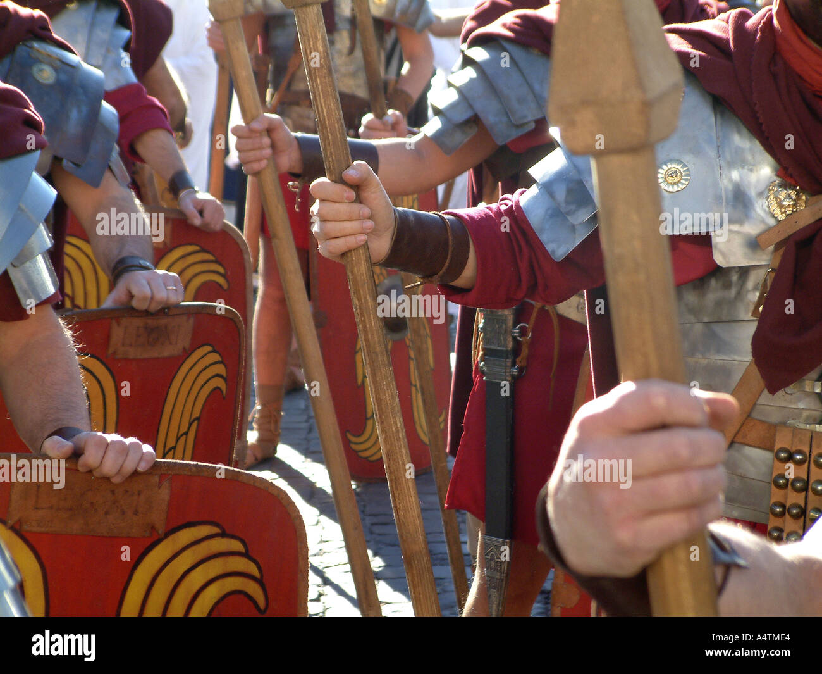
In camera coordinates, the metal shoulder plate seen at (685, 178) has a depth of 1.60 meters.
distance from the wooden spear shaft seen at (219, 131) to the maroon tunic sleeve seen at (537, 266) is roughly 1.74 meters
The camera is separated from the maroon tunic sleeve seen at (537, 266) by 1.64 meters.
Along the camera's viewing axis, the wooden spear shaft seen at (219, 131) is 3.22 meters out.
